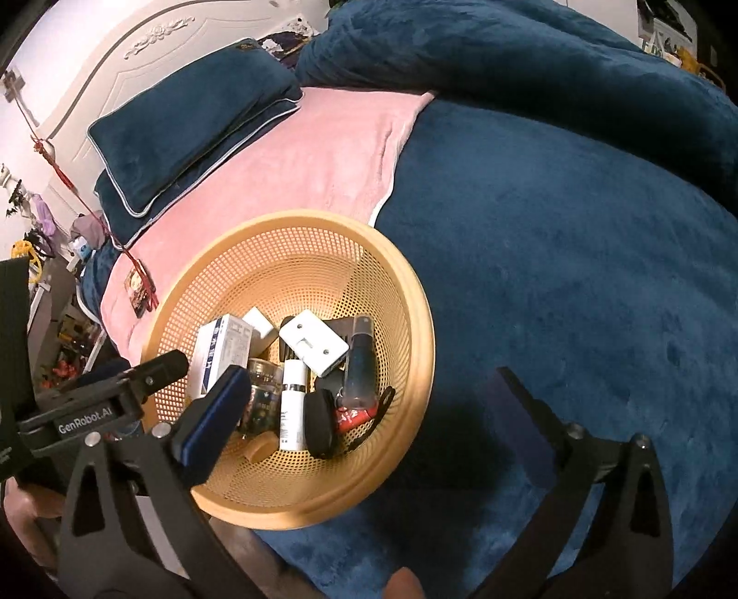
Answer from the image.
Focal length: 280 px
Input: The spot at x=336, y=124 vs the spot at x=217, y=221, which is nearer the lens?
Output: the spot at x=217, y=221
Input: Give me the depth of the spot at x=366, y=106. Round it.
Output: approximately 23 in
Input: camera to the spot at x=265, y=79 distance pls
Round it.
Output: approximately 24 in
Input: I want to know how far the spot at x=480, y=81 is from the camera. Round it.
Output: approximately 16 in
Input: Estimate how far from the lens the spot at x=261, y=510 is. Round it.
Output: approximately 5 in
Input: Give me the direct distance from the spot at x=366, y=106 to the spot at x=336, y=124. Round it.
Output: approximately 4 in
